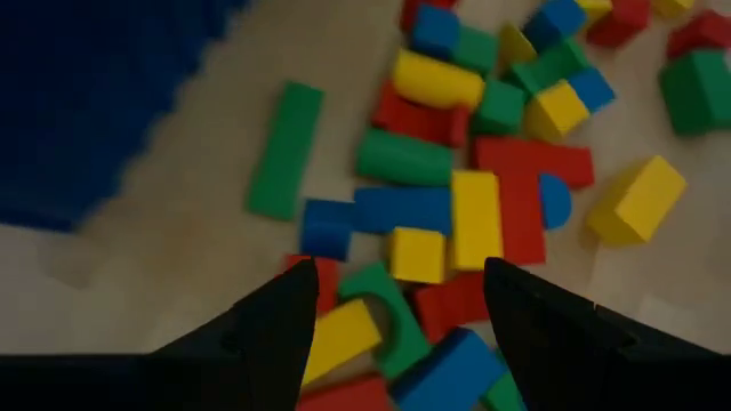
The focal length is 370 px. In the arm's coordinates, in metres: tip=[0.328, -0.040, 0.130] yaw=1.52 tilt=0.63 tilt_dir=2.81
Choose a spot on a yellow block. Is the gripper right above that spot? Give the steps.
Yellow block: at (633, 207)
Going straight down, the gripper lands at: (347, 290)
Gap right in the picture ≈ 0.195 m
Gap up in the picture ≈ 0.055 m
Picture right, in the arm's axes = (cos(yaw), sin(yaw)) = (cos(1.52), sin(1.52)) = (0.051, 0.999)
Picture up, in the arm's axes = (-sin(yaw), cos(yaw)) = (-0.999, 0.051)
Move = gap right × picture right + gap up × picture up = 0.195 × (0.051, 0.999) + 0.055 × (-0.999, 0.051) = (-0.045, 0.198) m
New position = tip + move = (0.328, -0.040) + (-0.045, 0.198) = (0.283, 0.158) m
Length of the move = √((-0.045)² + 0.198²) = 0.203 m
Lined up (within 0.02 m)? 0.203 ≥ 0.02, so no
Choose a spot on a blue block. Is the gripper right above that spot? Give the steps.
Blue block: at (390, 207)
Going straight down, the gripper lands at: (347, 290)
Gap right in the picture ≈ 0.028 m
Gap up in the picture ≈ 0.055 m
Picture right, in the arm's axes = (cos(yaw), sin(yaw)) = (cos(1.52), sin(1.52)) = (0.051, 0.999)
Picture up, in the arm's axes = (-sin(yaw), cos(yaw)) = (-0.999, 0.051)
Move = gap right × picture right + gap up × picture up = 0.028 × (0.051, 0.999) + 0.055 × (-0.999, 0.051) = (-0.054, 0.031) m
New position = tip + move = (0.328, -0.040) + (-0.054, 0.031) = (0.274, -0.009) m
Length of the move = √((-0.054)² + 0.031²) = 0.062 m
Lined up (within 0.02 m)? 0.062 ≥ 0.02, so no
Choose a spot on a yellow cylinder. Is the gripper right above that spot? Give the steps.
Yellow cylinder: at (432, 83)
Going straight down, the gripper lands at: (347, 290)
Gap right in the picture ≈ 0.055 m
Gap up in the picture ≈ 0.138 m
Picture right, in the arm's axes = (cos(yaw), sin(yaw)) = (cos(1.52), sin(1.52)) = (0.051, 0.999)
Picture up, in the arm's axes = (-sin(yaw), cos(yaw)) = (-0.999, 0.051)
Move = gap right × picture right + gap up × picture up = 0.055 × (0.051, 0.999) + 0.138 × (-0.999, 0.051) = (-0.135, 0.062) m
New position = tip + move = (0.328, -0.040) + (-0.135, 0.062) = (0.193, 0.022) m
Length of the move = √((-0.135)² + 0.062²) = 0.149 m
Lined up (within 0.02 m)? 0.149 ≥ 0.02, so no
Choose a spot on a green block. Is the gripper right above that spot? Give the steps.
Green block: at (280, 169)
Going straight down, the gripper lands at: (347, 290)
Gap right in the picture ≈ -0.044 m
Gap up in the picture ≈ 0.077 m
Picture right, in the arm's axes = (cos(yaw), sin(yaw)) = (cos(1.52), sin(1.52)) = (0.051, 0.999)
Picture up, in the arm's axes = (-sin(yaw), cos(yaw)) = (-0.999, 0.051)
Move = gap right × picture right + gap up × picture up = -0.044 × (0.051, 0.999) + 0.077 × (-0.999, 0.051) = (-0.079, -0.040) m
New position = tip + move = (0.328, -0.040) + (-0.079, -0.040) = (0.249, -0.080) m
Length of the move = √((-0.079)² + (-0.040)²) = 0.089 m
Lined up (within 0.02 m)? 0.089 ≥ 0.02, so no
